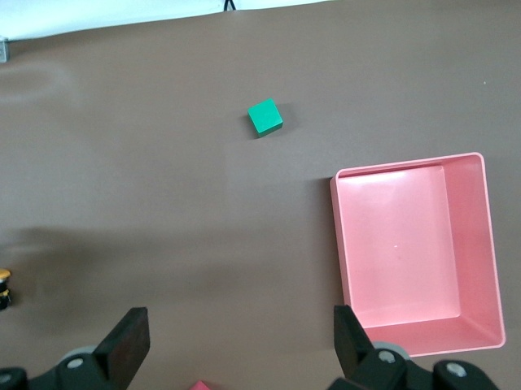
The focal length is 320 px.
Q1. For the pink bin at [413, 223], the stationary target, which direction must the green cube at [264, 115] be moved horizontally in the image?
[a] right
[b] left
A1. [a] right

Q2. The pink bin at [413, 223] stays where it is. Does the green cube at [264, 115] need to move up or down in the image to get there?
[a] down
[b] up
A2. [a] down

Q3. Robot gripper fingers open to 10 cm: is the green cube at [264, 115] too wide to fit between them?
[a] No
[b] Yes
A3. [a] No

